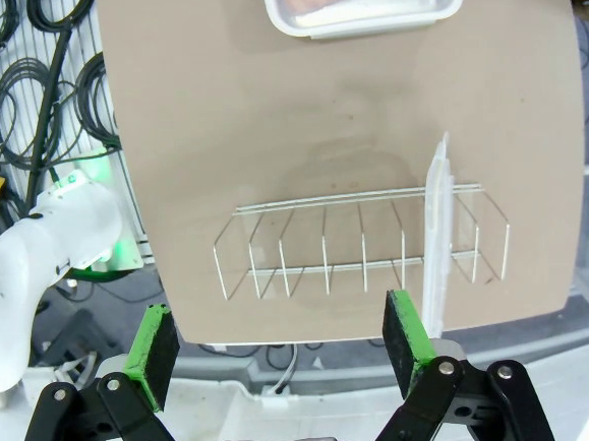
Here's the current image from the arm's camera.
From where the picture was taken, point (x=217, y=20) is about 387 mm away.
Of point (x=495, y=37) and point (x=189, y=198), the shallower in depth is point (x=495, y=37).
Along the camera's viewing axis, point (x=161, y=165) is 460 mm out.
